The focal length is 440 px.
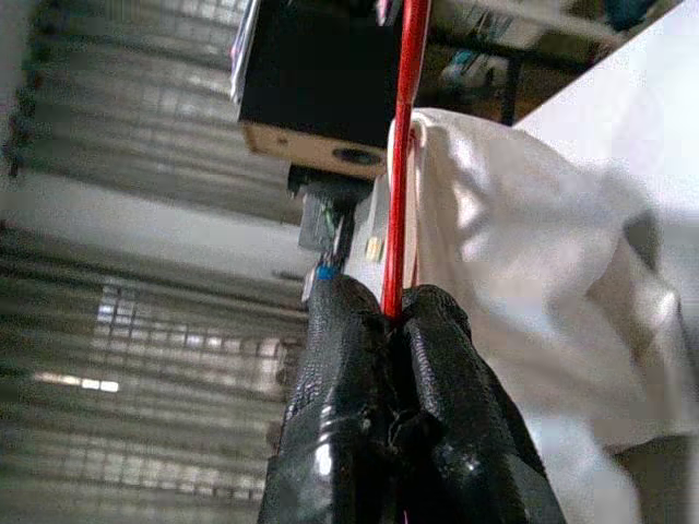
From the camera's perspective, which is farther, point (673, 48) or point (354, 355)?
point (673, 48)

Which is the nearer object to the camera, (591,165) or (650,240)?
(650,240)

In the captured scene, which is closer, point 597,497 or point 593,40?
point 597,497

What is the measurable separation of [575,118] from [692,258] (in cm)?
15.8

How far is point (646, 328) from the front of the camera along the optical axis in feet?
0.712

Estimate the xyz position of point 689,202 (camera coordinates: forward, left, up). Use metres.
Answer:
(0.214, -0.166, 0.028)

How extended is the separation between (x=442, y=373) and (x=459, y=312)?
24 mm

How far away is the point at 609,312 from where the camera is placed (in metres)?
0.231

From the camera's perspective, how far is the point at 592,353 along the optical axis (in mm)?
207

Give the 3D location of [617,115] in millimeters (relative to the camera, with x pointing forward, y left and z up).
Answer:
(280, -171, 93)

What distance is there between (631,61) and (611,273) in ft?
0.485

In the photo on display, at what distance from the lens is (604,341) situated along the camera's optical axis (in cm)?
21.3

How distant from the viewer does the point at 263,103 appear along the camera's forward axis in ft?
2.907

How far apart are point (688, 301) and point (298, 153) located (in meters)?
0.917

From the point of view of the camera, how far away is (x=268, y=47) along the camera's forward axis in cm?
88.2

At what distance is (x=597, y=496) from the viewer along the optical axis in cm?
20.4

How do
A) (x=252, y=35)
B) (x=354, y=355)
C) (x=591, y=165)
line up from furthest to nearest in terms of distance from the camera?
(x=252, y=35)
(x=591, y=165)
(x=354, y=355)

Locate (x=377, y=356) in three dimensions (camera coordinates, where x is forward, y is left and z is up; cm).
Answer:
(6.5, -0.4, -1.4)

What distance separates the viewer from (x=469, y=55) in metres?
1.062

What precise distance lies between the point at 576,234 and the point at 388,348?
0.176 metres

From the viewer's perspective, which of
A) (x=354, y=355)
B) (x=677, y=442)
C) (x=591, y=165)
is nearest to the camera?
(x=354, y=355)

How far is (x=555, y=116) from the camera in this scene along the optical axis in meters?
0.354

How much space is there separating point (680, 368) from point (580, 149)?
172 millimetres
